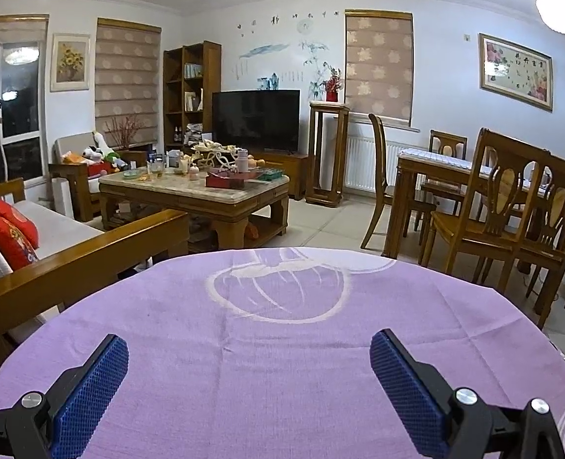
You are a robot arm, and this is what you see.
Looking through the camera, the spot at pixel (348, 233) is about two hundred fifty-one centimetres away.
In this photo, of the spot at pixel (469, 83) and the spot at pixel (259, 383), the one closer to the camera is the spot at pixel (259, 383).
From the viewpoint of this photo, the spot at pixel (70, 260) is sixty-eight centimetres away.
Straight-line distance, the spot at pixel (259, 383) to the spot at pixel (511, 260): one hundred sixty-five centimetres.
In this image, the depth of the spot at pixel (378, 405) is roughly nineteen centimetres.
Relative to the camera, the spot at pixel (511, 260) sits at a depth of one hundred twenty-nine centimetres.
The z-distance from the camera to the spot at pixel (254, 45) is three hundred fifty centimetres.
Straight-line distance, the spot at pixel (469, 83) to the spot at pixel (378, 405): three hundred sixty-four centimetres.
